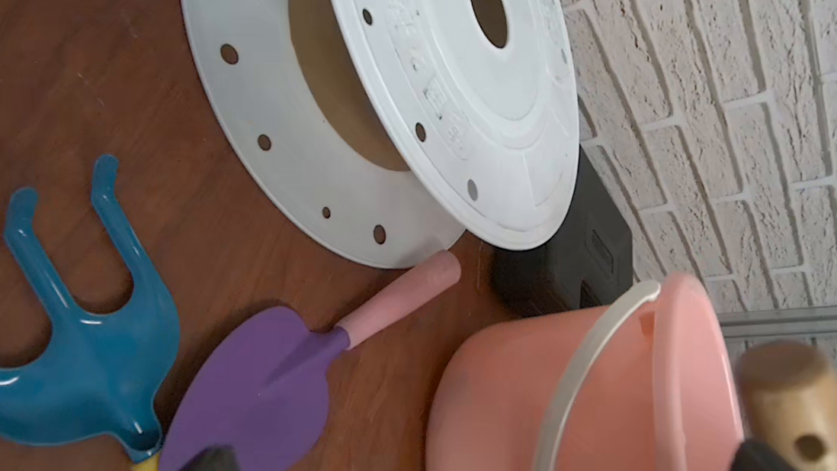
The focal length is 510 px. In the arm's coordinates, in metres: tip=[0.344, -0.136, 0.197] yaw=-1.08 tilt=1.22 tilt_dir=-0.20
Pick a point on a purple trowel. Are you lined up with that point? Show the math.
Purple trowel: at (256, 404)
Going straight down, the gripper lands at: (41, 415)
Gap right in the image ≈ 0.085 m
Gap up in the image ≈ -0.001 m
Image right, in the arm's axes = (cos(yaw), sin(yaw)) = (cos(-1.08), sin(-1.08)) = (0.471, -0.882)
Image up, in the arm's axes = (-sin(yaw), cos(yaw)) = (0.882, 0.471)
Move = gap right × image right + gap up × image up = 0.085 × (0.471, -0.882) + (-0.001) × (0.882, 0.471) = (0.039, -0.075) m
New position = tip + move = (0.344, -0.136) + (0.039, -0.075) = (0.383, -0.211) m
Distance to move = √(0.039² + (-0.075)²) = 0.085 m
Lined up (within 0.02 m)? 0.085 ≥ 0.02, so no
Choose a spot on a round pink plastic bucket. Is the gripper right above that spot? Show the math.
Round pink plastic bucket: at (586, 414)
Going straight down, the gripper lands at: (41, 415)
Gap right in the image ≈ 0.202 m
Gap up in the image ≈ -0.009 m
Image right, in the arm's axes = (cos(yaw), sin(yaw)) = (cos(-1.08), sin(-1.08)) = (0.471, -0.882)
Image up, in the arm's axes = (-sin(yaw), cos(yaw)) = (0.882, 0.471)
Move = gap right × image right + gap up × image up = 0.202 × (0.471, -0.882) + (-0.009) × (0.882, 0.471) = (0.087, -0.182) m
New position = tip + move = (0.344, -0.136) + (0.087, -0.182) = (0.431, -0.318) m
Distance to move = √(0.087² + (-0.182)²) = 0.202 m
Lined up (within 0.02 m)? 0.202 ≥ 0.02, so no
